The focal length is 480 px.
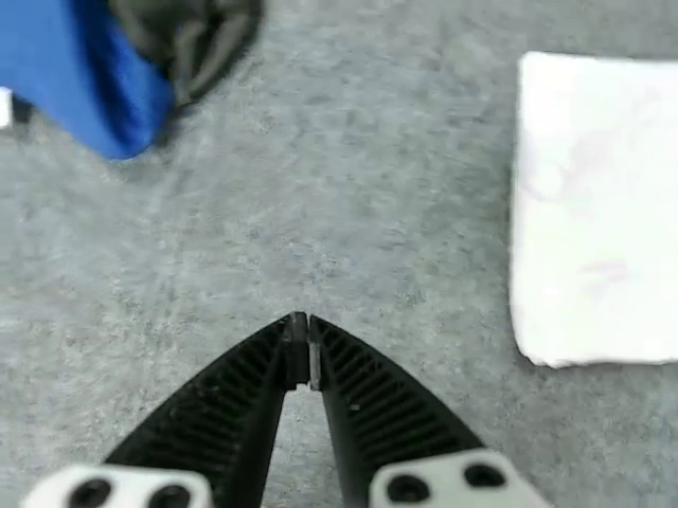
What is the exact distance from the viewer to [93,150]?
21.6cm

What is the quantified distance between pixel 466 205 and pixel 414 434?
17.5cm

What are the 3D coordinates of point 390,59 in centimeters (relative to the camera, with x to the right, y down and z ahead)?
(3.1, -9.1, 23.2)

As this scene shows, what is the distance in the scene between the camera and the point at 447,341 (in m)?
0.252

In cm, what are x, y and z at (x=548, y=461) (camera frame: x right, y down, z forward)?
(12.0, 11.6, 26.2)

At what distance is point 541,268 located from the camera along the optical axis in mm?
247

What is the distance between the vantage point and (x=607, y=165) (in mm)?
240

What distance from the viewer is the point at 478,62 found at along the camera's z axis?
23.3 cm

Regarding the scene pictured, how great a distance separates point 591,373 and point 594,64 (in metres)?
0.157

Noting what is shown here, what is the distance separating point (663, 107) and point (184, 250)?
24.8 centimetres

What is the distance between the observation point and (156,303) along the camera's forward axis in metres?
0.245

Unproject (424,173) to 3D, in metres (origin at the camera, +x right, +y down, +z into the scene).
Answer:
(0.049, -0.038, 0.239)

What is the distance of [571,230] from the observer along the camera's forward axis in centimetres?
24.4

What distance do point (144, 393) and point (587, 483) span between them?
0.244 m

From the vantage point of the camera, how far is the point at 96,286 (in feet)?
0.798

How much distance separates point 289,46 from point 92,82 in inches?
3.51

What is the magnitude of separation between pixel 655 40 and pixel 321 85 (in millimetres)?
164

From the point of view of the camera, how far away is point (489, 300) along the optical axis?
9.81 inches
